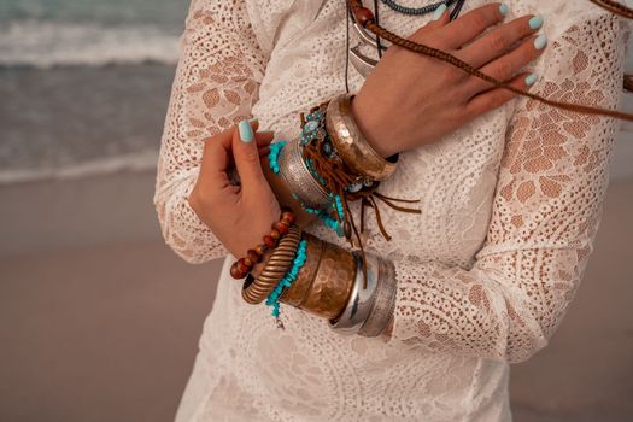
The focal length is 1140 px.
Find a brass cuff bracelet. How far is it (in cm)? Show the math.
Position in the image: (355, 141)
Edges: (329, 101), (381, 180)
Span in the image = √((381 − 329)² + (180 − 101)²) = 95 px
Real span ≈ 7.7 cm
Depth = focal length × real span / span in the image = 1140 × 7.7 / 95 = 92.4 cm
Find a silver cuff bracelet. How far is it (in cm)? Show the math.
Position in the image: (369, 299)
Edges: (356, 333), (382, 258)
Span in the image = √((382 − 356)² + (333 − 258)²) = 79 px
Real span ≈ 6.5 cm
Depth = focal length × real span / span in the image = 1140 × 6.5 / 79 = 93.8 cm
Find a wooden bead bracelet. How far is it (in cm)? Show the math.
Position in the image: (263, 247)
Edges: (233, 277), (293, 214)
Span in the image = √((293 − 233)² + (277 − 214)²) = 87 px
Real span ≈ 7.2 cm
Depth = focal length × real span / span in the image = 1140 × 7.2 / 87 = 94.3 cm
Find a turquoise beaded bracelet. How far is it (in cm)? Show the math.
Position in the image: (287, 280)
Edges: (271, 314), (305, 240)
Span in the image = √((305 − 271)² + (314 − 240)²) = 81 px
Real span ≈ 6.6 cm
Depth = focal length × real span / span in the image = 1140 × 6.6 / 81 = 92.9 cm
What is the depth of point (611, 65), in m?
0.882
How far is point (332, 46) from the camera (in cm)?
100.1
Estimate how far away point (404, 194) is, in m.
0.974
